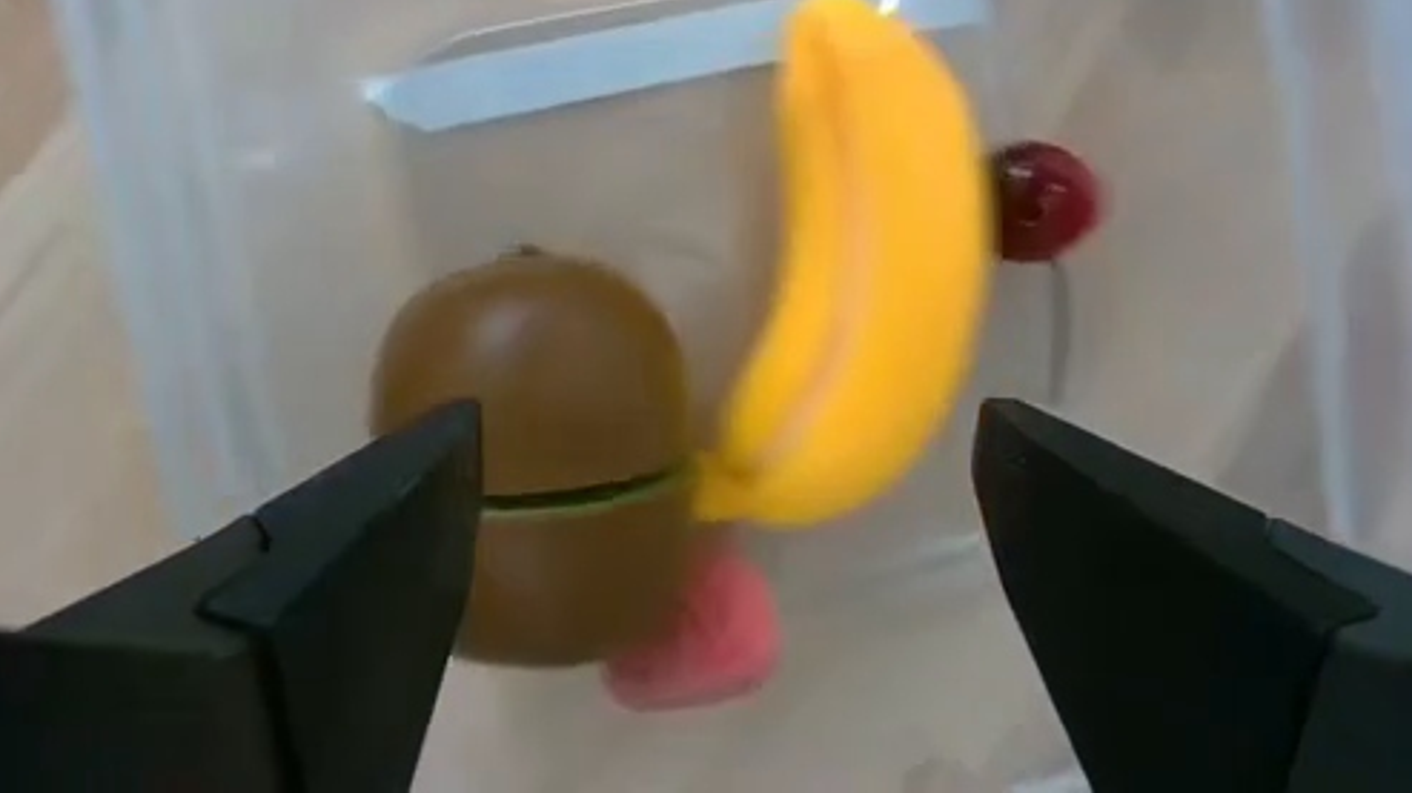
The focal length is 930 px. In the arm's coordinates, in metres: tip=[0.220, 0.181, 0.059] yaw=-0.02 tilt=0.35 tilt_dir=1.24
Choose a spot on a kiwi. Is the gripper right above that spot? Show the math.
Kiwi: at (531, 450)
Where the gripper would land: (701, 402)
Offset right in the image ~ -0.027 m
Offset up in the image ~ -0.005 m
Image right, in the arm's axes = (cos(yaw), sin(yaw)) = (cos(-0.02), sin(-0.02)) = (1.000, -0.020)
Image up, in the arm's axes = (-sin(yaw), cos(yaw)) = (0.020, 1.000)
Move = offset right * image right + offset up * image up = -0.027 * (1.000, -0.020) + (-0.005) * (0.020, 1.000) = (-0.027, -0.004) m
New position = tip + move = (0.220, 0.181) + (-0.027, -0.004) = (0.193, 0.177) m
Length of the move = sqrt((-0.027)**2 + (-0.004)**2) = 0.027 m
Lined up (within 0.02 m)? 0.027 >= 0.02, so no
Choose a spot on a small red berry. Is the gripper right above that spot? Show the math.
Small red berry: at (1038, 201)
Where the gripper would land: (701, 402)
Offset right in the image ~ 0.066 m
Offset up in the image ~ 0.034 m
Image right, in the arm's axes = (cos(yaw), sin(yaw)) = (cos(-0.02), sin(-0.02)) = (1.000, -0.020)
Image up, in the arm's axes = (-sin(yaw), cos(yaw)) = (0.020, 1.000)
Move = offset right * image right + offset up * image up = 0.066 * (1.000, -0.020) + 0.034 * (0.020, 1.000) = (0.067, 0.033) m
New position = tip + move = (0.220, 0.181) + (0.067, 0.033) = (0.287, 0.214) m
Length of the move = sqrt(0.067**2 + 0.033**2) = 0.075 m
Lined up (within 0.02 m)? 0.075 >= 0.02, so no
